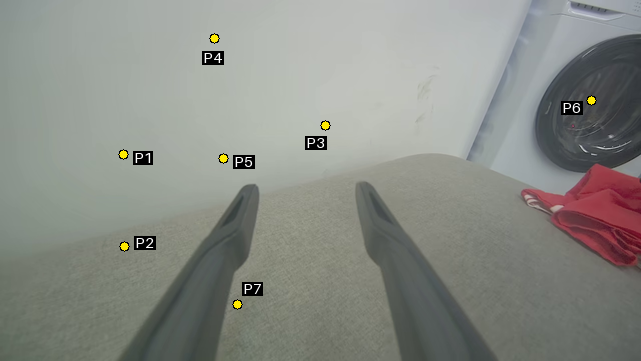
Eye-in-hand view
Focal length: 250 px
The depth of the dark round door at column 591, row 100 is 31 in.
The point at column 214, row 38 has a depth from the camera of 14 in.
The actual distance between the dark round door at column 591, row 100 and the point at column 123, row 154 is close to 51 in.
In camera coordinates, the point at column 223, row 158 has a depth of 17 in.
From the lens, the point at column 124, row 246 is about 9 in away.
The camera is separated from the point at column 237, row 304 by 7 in.
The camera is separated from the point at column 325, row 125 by 21 in.
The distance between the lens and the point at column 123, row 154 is 13 in.
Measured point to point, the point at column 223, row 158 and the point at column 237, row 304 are 12 in apart.
